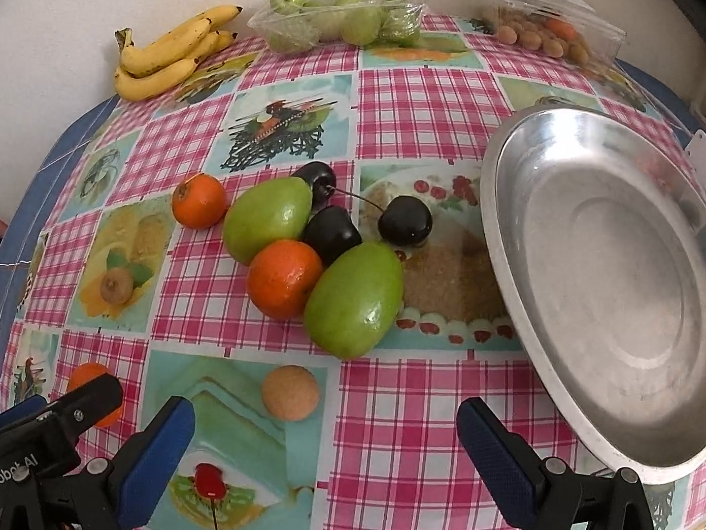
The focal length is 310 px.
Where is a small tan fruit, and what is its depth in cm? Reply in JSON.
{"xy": [291, 393], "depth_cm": 12.6}
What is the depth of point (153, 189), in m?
0.225
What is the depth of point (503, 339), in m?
0.129
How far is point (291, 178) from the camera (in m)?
0.146
